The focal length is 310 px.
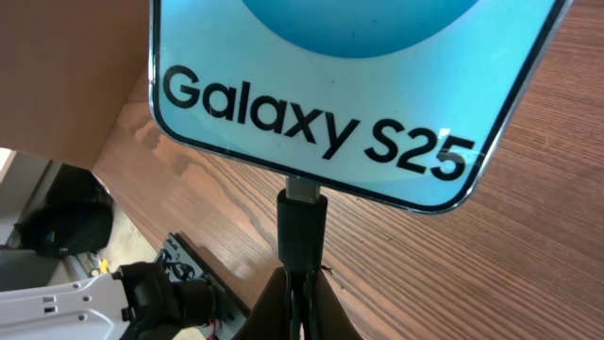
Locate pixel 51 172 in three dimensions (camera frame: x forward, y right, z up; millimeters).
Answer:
(1962, -1603, -20)

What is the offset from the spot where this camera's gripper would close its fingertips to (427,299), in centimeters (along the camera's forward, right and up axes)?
(23.2, 13.8, -10.5)

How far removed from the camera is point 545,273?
282mm

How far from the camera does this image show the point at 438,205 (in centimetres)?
6.3

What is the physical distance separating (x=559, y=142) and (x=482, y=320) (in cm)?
19.2

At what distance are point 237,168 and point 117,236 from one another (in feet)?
6.548

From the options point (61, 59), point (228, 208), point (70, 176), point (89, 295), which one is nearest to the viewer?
point (89, 295)

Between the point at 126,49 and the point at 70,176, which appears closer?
the point at 126,49

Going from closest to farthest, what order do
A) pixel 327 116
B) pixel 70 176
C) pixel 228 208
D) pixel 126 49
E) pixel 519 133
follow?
pixel 327 116, pixel 519 133, pixel 228 208, pixel 126 49, pixel 70 176

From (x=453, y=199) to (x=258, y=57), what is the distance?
48 millimetres

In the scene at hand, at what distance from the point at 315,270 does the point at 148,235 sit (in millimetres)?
599

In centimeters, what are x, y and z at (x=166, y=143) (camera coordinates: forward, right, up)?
(63.8, -27.7, 5.5)

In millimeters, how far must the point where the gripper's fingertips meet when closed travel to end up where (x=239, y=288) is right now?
397

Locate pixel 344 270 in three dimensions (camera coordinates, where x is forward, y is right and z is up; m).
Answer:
(0.380, 0.057, -0.126)

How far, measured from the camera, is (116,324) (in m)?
0.297

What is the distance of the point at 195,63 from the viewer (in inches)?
2.48

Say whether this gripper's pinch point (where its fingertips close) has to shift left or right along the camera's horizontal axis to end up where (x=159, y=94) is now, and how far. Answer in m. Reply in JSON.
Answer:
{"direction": "left", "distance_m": 0.031}

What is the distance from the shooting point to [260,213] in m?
0.469

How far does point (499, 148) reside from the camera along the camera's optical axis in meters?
0.326

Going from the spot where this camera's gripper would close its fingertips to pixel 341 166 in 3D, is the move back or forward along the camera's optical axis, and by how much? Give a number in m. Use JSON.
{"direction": "back", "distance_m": 0.031}

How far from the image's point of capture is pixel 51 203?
202.3cm

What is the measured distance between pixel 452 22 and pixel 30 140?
848 millimetres

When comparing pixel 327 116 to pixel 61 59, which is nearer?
pixel 327 116

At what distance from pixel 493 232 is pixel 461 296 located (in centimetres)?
7.2

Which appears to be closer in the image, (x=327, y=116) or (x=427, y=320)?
(x=327, y=116)

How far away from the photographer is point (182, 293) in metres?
0.402

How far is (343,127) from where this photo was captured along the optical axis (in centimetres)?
6.1
